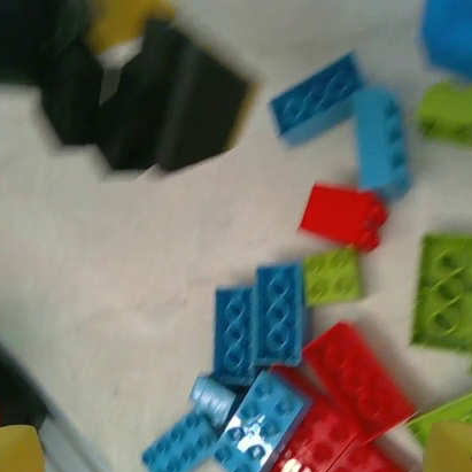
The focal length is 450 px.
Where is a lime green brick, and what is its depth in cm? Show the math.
Position in the image: (333, 281)
Edges: (305, 280), (358, 272)
Size in the image = √((358 − 305)² + (280 − 272)²) = 54 px
Physical size ≈ 3.3 cm
Distance = focal length × physical size / size in the image = 450 × 3.3 / 54 = 27.5 cm
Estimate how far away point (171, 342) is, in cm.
35.7
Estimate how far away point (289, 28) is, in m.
0.342
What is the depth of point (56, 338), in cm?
42.8
